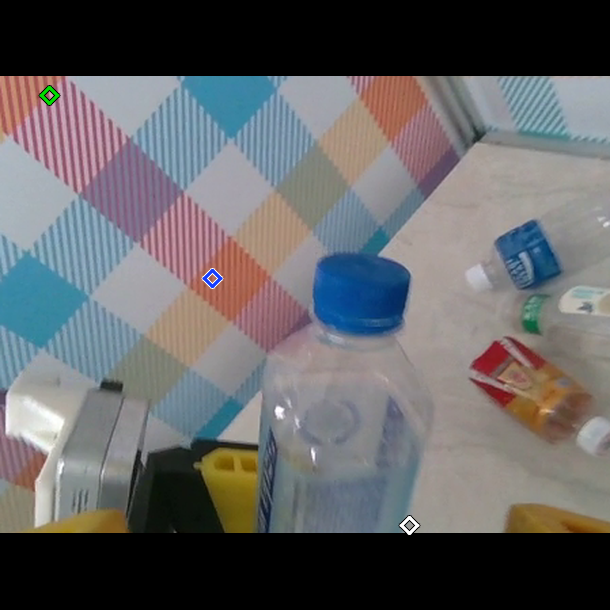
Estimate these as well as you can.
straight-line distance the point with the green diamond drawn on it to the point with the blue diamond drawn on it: 11.1 inches
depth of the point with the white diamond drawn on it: 19.7 inches
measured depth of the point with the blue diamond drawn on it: 28.6 inches
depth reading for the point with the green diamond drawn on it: 22.3 inches
